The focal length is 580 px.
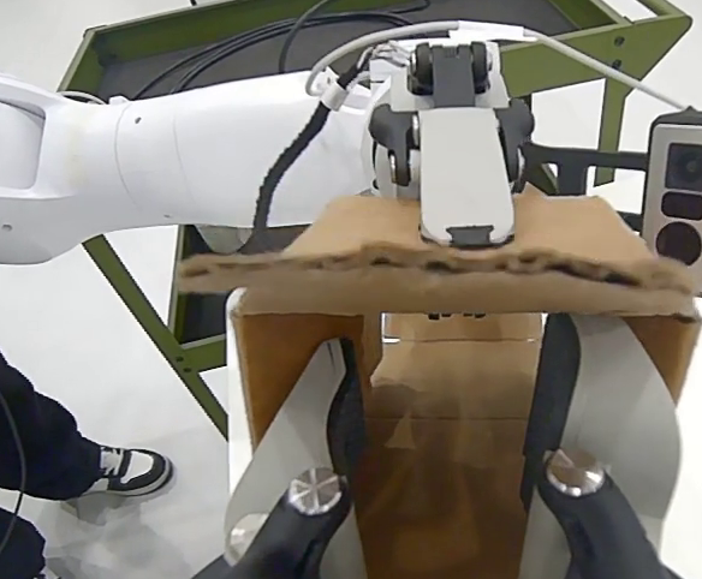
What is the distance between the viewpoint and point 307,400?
109mm

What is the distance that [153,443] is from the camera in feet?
4.38

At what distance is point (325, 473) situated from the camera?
9.1cm

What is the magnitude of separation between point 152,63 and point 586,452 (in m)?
0.93

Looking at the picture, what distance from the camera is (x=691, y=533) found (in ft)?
1.29

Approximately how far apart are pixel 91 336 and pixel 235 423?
1184 mm

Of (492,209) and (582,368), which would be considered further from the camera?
(492,209)

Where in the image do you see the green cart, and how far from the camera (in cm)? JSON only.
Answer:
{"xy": [610, 22], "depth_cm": 64.9}

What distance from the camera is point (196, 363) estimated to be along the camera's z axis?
0.87m

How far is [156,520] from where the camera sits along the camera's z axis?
46.39 inches

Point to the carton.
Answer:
[438,275]

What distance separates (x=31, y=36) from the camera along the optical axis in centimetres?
290.0

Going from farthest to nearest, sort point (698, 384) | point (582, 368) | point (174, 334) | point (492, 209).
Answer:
point (174, 334), point (698, 384), point (492, 209), point (582, 368)

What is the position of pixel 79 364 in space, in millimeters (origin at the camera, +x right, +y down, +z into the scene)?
(-686, 195, 1591)

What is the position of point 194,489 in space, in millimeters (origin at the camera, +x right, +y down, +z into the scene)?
(-322, 406, 1211)

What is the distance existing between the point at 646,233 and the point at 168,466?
120.3cm

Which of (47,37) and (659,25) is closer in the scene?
(659,25)

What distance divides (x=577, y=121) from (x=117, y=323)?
1554mm

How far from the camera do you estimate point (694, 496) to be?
41.1cm
